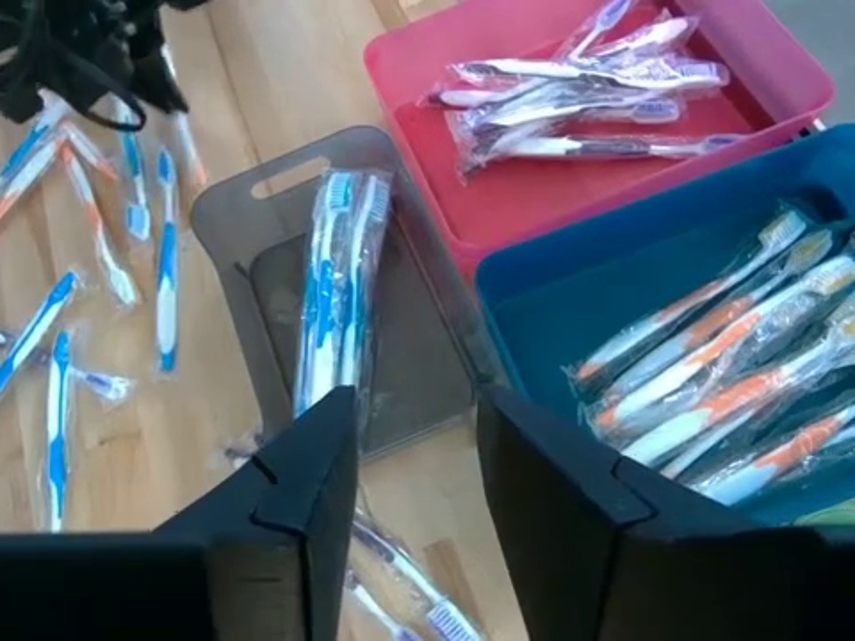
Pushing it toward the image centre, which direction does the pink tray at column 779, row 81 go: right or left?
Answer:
left
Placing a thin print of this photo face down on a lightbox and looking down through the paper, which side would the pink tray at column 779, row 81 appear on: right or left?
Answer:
left
